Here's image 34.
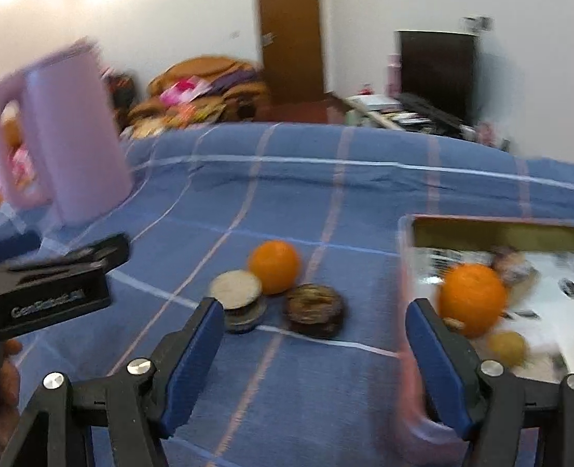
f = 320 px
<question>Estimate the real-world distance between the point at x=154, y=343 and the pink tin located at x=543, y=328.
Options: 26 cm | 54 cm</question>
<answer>26 cm</answer>
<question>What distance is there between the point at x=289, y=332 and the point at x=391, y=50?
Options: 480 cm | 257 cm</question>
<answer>257 cm</answer>
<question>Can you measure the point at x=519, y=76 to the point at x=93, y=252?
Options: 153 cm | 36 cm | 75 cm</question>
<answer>153 cm</answer>
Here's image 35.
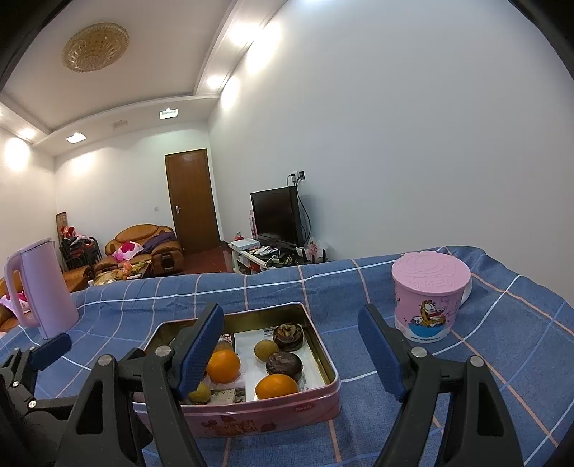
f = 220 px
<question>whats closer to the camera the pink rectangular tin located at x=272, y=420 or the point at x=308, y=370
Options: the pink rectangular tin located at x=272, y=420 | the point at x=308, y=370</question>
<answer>the pink rectangular tin located at x=272, y=420</answer>
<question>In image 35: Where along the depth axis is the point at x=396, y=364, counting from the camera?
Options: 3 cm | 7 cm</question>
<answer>7 cm</answer>
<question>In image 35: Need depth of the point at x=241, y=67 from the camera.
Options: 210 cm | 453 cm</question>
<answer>210 cm</answer>
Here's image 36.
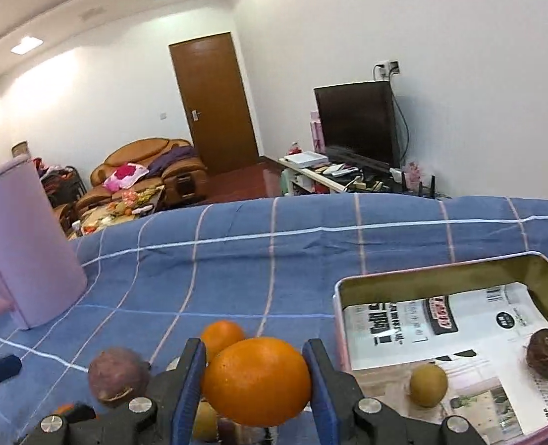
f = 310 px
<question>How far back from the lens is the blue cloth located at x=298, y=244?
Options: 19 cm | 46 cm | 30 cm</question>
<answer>30 cm</answer>
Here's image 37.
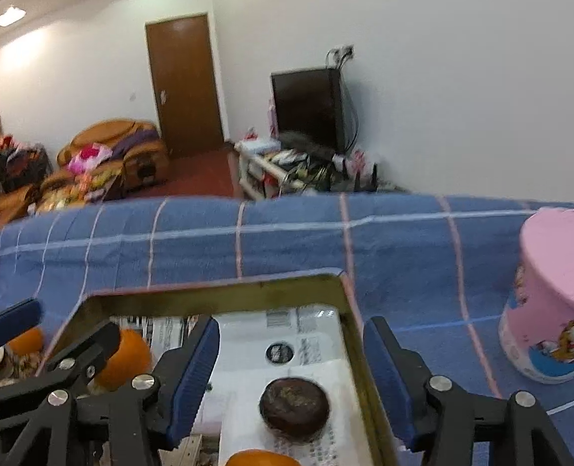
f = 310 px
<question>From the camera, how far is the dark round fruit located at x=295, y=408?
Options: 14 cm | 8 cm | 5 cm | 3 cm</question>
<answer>14 cm</answer>
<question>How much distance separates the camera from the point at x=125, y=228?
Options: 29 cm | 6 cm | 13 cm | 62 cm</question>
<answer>29 cm</answer>
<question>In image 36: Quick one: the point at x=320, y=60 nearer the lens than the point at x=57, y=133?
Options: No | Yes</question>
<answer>Yes</answer>
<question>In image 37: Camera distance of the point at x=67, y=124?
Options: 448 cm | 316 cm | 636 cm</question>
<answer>316 cm</answer>
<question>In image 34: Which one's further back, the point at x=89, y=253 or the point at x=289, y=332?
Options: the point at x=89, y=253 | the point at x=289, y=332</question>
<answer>the point at x=289, y=332</answer>
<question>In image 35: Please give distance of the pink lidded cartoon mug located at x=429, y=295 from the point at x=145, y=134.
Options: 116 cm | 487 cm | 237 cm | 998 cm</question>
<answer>487 cm</answer>
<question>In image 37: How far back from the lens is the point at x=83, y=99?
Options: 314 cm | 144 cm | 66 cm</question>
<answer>314 cm</answer>
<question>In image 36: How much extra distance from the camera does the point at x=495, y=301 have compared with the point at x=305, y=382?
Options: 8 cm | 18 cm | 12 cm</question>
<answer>12 cm</answer>
